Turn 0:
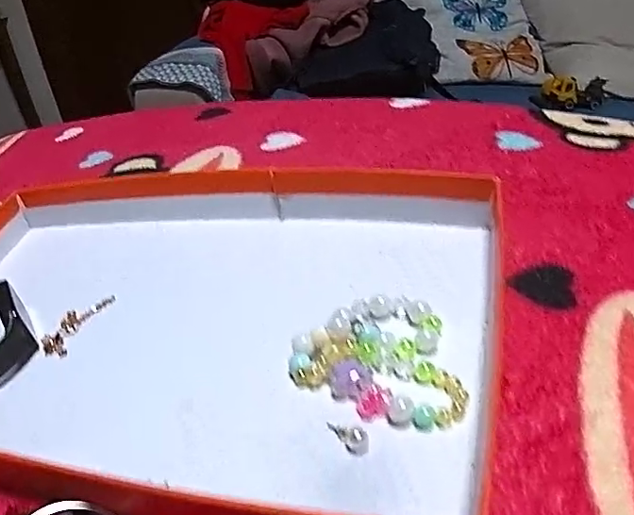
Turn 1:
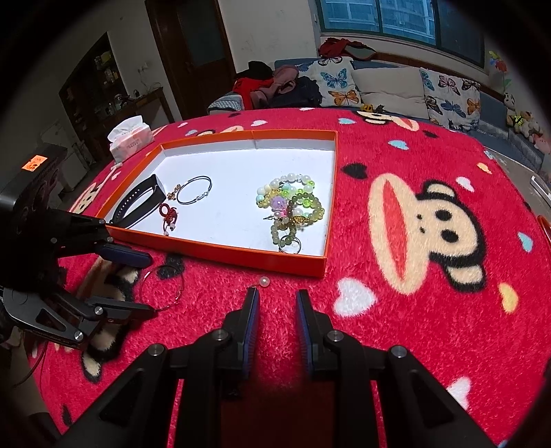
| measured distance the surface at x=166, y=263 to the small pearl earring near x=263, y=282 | 102 mm. |
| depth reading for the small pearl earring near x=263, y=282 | 161 mm. |
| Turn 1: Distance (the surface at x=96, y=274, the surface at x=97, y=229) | 76 mm. |
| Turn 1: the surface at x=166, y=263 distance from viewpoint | 187 mm. |
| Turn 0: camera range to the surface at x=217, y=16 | 1449 mm. |
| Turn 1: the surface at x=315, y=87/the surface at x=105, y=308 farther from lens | The surface at x=315, y=87. |
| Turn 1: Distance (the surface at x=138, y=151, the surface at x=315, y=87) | 1292 mm. |
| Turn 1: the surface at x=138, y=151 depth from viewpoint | 429 mm. |
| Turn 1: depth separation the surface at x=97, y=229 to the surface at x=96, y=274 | 31 mm. |
